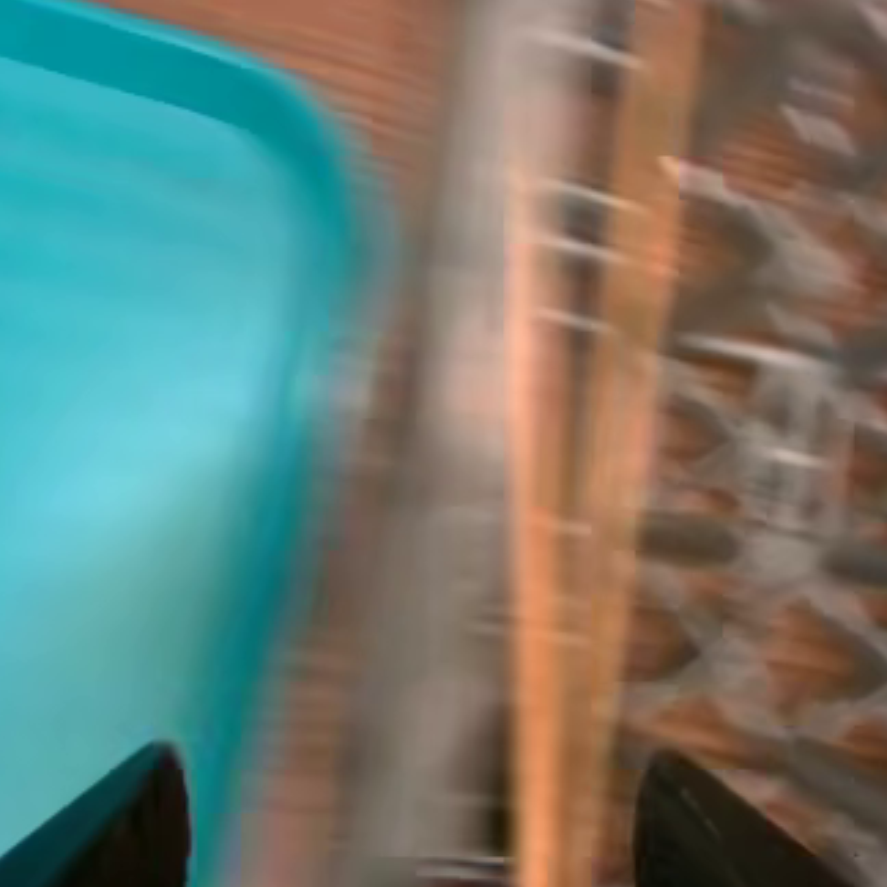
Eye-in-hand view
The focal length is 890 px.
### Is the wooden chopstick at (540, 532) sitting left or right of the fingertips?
right

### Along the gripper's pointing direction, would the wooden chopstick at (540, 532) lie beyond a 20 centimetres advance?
no

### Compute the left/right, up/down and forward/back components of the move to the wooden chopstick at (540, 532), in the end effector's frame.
3.4 centimetres right; 4.0 centimetres down; 13.3 centimetres forward

